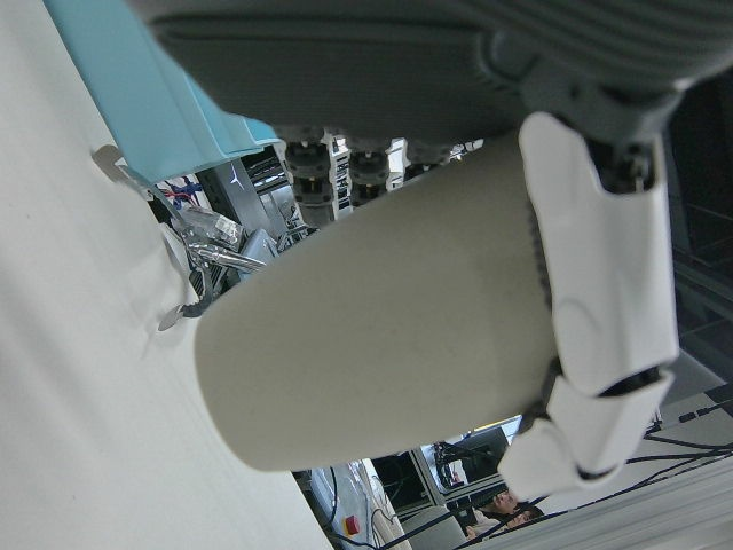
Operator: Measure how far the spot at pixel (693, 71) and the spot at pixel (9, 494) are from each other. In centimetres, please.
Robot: It's about 31.1cm.
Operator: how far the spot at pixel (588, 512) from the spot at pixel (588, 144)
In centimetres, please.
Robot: I'd say 66.9cm.
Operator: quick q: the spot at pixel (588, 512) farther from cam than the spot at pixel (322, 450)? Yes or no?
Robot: yes
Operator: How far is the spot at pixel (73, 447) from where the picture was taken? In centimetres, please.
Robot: Somewhere near 30.2cm.
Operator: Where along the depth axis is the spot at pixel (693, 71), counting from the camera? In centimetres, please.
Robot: Roughly 6.1cm.
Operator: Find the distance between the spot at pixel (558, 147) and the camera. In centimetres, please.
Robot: Depth: 7.3cm.
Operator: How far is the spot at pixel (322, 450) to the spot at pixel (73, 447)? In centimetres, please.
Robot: Straight line: 24.7cm.
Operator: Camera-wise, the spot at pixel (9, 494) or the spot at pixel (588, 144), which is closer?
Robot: The spot at pixel (588, 144) is nearer the lens.
